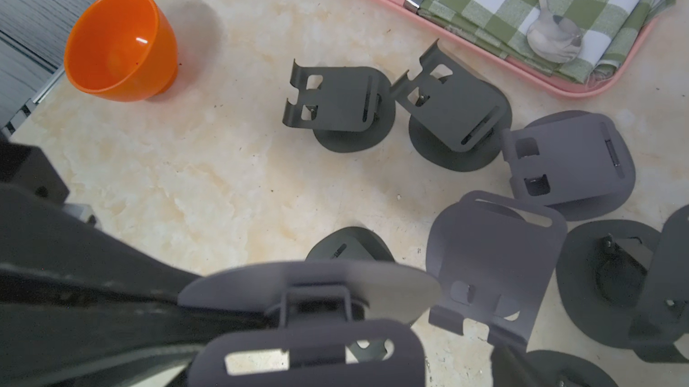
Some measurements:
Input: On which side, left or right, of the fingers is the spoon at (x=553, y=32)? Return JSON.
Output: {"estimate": "right"}
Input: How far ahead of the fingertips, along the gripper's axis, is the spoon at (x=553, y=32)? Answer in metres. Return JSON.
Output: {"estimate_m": 0.208}
